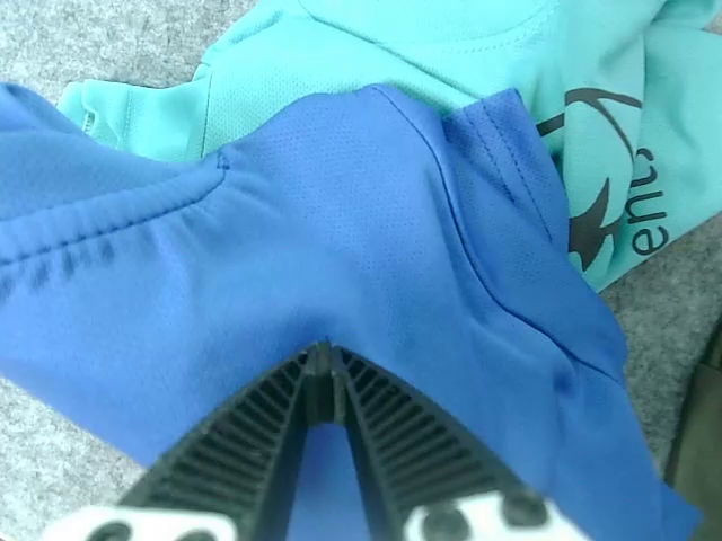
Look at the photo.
the spot at pixel <701, 82> vs the blue shirt located at <340, 225> farther: the spot at pixel <701, 82>
depth reading for the spot at pixel <396, 464>: 8.6 cm
proximity winner the spot at pixel <246, 163> vs the spot at pixel <662, 52>: the spot at pixel <246, 163>
